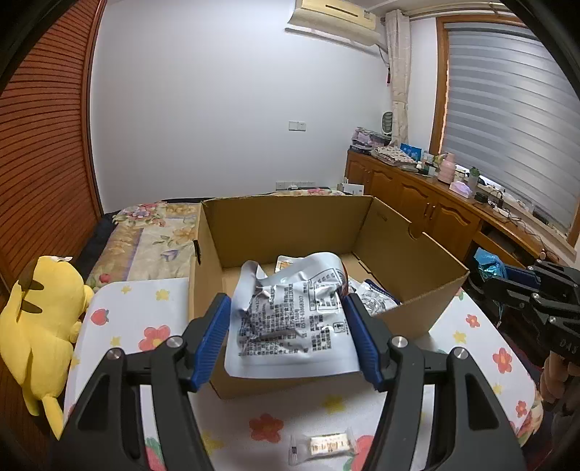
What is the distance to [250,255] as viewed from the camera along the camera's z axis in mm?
371

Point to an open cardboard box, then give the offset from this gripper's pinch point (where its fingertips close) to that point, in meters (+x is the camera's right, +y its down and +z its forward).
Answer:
(406, 254), offset (0.185, -0.013, 0.182)

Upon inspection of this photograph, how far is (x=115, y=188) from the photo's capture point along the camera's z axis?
5.219 feet

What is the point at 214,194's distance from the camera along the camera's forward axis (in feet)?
6.54

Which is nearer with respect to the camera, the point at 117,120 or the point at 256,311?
the point at 256,311

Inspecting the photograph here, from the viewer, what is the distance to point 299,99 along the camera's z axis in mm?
1739

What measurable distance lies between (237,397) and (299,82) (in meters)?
2.16

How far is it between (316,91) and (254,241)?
198.2cm

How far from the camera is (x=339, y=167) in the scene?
7.381 ft

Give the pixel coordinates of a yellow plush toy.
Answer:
[40,319]

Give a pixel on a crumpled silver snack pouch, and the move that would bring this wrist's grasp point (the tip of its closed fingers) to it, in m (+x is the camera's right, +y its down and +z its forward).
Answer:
[290, 315], offset (0.001, -0.002, -0.037)

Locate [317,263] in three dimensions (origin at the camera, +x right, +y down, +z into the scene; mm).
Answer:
(15, 12, 118)

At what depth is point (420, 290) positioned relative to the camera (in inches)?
11.07

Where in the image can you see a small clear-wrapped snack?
[326,444]

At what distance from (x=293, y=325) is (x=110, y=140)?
2.21 metres

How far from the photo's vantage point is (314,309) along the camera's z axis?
9.5 cm

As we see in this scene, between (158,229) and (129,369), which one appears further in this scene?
(158,229)

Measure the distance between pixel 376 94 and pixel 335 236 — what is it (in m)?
2.30

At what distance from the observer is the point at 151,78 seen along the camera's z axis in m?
1.21

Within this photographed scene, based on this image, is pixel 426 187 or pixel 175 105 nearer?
pixel 426 187

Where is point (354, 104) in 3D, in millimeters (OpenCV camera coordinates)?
(679, -1388, 1891)
